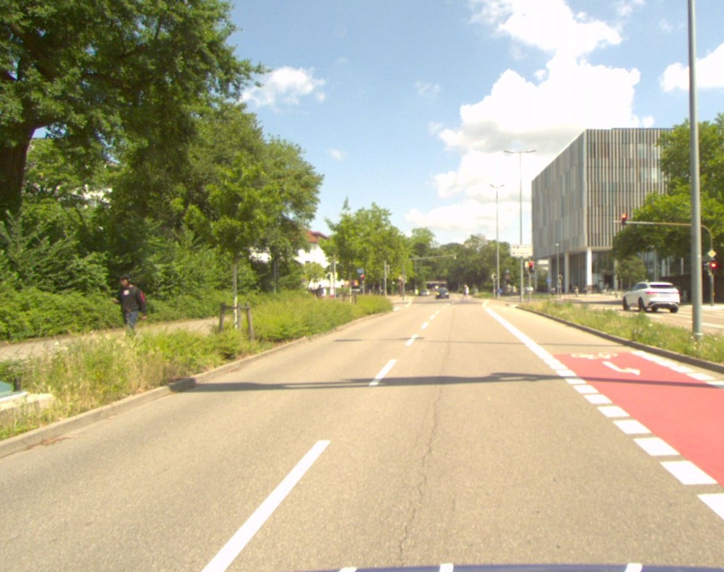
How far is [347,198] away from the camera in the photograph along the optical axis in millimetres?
27593

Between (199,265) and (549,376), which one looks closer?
(549,376)

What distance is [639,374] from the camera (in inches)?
350

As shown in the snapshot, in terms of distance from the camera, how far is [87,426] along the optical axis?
720cm

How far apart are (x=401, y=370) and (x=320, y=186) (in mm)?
25874

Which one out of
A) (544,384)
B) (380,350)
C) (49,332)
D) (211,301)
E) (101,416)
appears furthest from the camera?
(211,301)

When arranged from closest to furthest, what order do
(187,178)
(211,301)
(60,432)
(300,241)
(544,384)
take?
(60,432), (544,384), (211,301), (187,178), (300,241)

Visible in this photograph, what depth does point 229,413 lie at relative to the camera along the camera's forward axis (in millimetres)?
7879

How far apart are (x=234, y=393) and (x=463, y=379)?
3.78m

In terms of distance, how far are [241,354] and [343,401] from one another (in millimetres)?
4332

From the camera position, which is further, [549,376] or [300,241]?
[300,241]

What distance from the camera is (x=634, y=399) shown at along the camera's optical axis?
7.13 meters

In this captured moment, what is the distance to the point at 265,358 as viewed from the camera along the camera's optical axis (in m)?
13.0

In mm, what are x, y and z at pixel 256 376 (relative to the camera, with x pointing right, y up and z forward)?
(-1920, -1744, 11143)

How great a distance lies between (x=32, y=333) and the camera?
15702mm

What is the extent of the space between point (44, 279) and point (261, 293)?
1828cm

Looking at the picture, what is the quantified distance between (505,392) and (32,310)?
13391mm

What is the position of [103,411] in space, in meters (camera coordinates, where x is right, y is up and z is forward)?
(-3.25, -1.63, 7.81)

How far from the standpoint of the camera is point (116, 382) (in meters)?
8.38

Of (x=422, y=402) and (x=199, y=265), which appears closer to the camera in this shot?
(x=422, y=402)

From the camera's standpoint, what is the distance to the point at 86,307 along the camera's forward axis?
57.5 feet

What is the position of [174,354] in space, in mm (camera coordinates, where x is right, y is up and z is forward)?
(-3144, -1194, 10312)

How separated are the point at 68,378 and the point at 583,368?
27.1 feet
